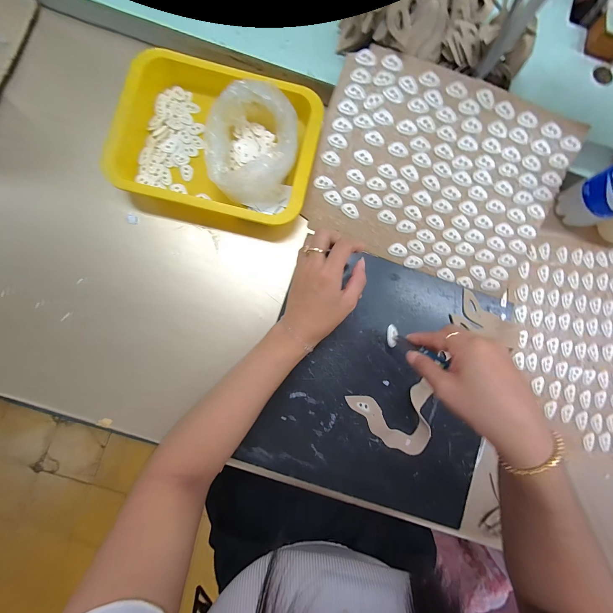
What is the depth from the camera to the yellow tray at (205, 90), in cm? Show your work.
Opposite edges: (115, 111), (314, 161)
True size parallel to the image plane ≈ 27.2 cm
Size in pixels = √((314 - 115)² + (161 - 111)²) = 205 px
Focal length ≈ 260 px
Distance from the camera = focal length · true size / size in pixels = 260 · 27.2 / 205 = 34.5 cm
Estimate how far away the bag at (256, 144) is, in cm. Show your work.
Opposite edges: (253, 79), (253, 209)
True size parallel to the image plane ≈ 17.0 cm
Size in pixels = 209 - 79 = 130 px
Distance from the camera = focal length · true size / size in pixels = 260 · 17.0 / 130 = 34.0 cm
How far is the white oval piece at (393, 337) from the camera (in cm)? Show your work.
Opposite edges: (393, 324), (392, 348)
True size parallel to the image plane ≈ 2.9 cm
Size in pixels = √((393 - 392)² + (348 - 324)²) = 24 px
Distance from the camera = focal length · true size / size in pixels = 260 · 2.9 / 24 = 31.4 cm
